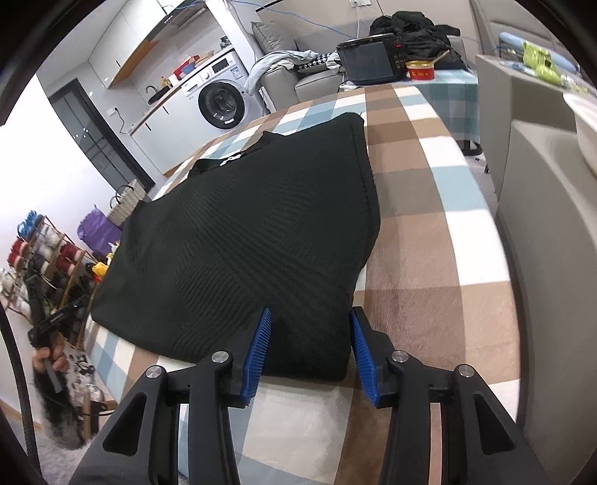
camera range to the spot at 243,297 - 171 millimetres.
nearer of the spot at 303,389 and the spot at 434,185 - The spot at 303,389.
the spot at 431,147 distance to camera - 224 millimetres.
